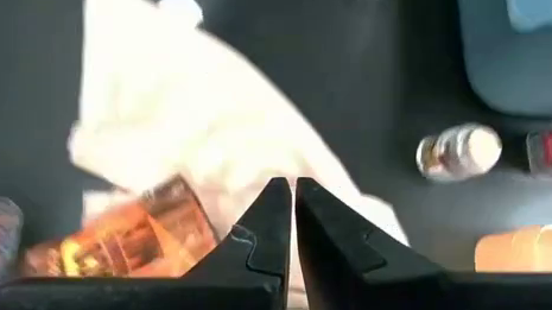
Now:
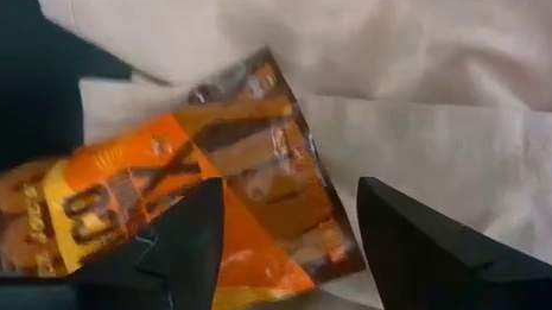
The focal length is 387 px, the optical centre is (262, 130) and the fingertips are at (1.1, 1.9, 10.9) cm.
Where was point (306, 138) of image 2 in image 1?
[203, 212]
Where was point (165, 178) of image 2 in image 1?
[132, 234]
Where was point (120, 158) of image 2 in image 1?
[108, 227]
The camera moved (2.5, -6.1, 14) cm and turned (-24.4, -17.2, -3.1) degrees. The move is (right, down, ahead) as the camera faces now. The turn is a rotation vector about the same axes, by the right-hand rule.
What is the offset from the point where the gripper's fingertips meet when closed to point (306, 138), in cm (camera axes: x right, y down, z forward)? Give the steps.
Match in image 1: (203, 212)
Lens distortion: small
Corrected for the turn = (203, 212) rotated by (24.4, 17.2, 3.1) degrees = (322, 43)
Parallax in y = 43 − 138 = -95 px
Pixels from centre = 43 − 130 = -87 px
Depth = (focal length × move down − pixels from centre × move ahead) ÷ parallax = (387 × (-6.1) − (-87) × 14) ÷ (-95) = (-2360.7 − (-1218)) ÷ (-95) = -1142.7 ÷ (-95) = 12.0 cm
Right of the camera = (x − centre x) × depth ÷ focal length = (306 − 262) × 12.0 ÷ 387 = 1.4 cm
Down from the camera = (y − centre y) × depth ÷ focal length = (138 − 130) × 12.0 ÷ 387 = 0.2 cm
From the fingertips = (right, down, depth) − fingertips = (1.4, 0.2, 12.0) − (1.1, 1.9, 10.9) = (0.3, -1.7, 1.1) cm
If I closed now, would that point be between the fingertips? no
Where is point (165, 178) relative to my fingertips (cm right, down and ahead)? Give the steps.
Match in image 1: (132, 234)
Lens distortion: small
Corrected for the turn = (132, 234) rotated by (24.4, 17.2, 3.1) degrees = (255, 60)
Parallax in y = 60 − 178 = -118 px
Pixels from centre = 60 − 130 = -70 px
Depth = (focal length × move down − pixels from centre × move ahead) ÷ parallax = (387 × (-6.1) − (-70) × 14) ÷ (-118) = (-2360.7 − (-980)) ÷ (-118) = -1380.7 ÷ (-118) = 11.7 cm
Right of the camera = (x − centre x) × depth ÷ focal length = (165 − 262) × 11.7 ÷ 387 = -2.9 cm
Down from the camera = (y − centre y) × depth ÷ focal length = (178 − 130) × 11.7 ÷ 387 = 1.5 cm
From the fingertips = (right, down, depth) − fingertips = (-2.9, 1.5, 11.7) − (1.1, 1.9, 10.9) = (-4.0, -0.4, 0.8) cm
If I closed now, would that point be between the fingertips? maybe
